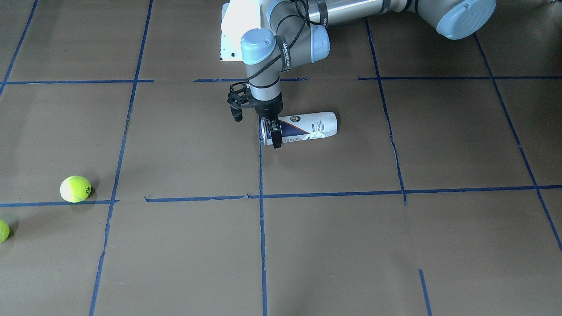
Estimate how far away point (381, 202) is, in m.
0.84
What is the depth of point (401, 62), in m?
1.06
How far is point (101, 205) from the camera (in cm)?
80.6
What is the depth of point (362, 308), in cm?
72.8
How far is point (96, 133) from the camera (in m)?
0.89
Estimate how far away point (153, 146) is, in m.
0.88
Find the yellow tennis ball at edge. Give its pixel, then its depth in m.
(5, 229), 0.740 m
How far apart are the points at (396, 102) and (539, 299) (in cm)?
63.9
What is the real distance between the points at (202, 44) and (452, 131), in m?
0.87
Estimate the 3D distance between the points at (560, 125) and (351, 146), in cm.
69.0
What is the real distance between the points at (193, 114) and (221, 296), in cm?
52.4
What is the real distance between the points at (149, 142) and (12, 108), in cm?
43.6
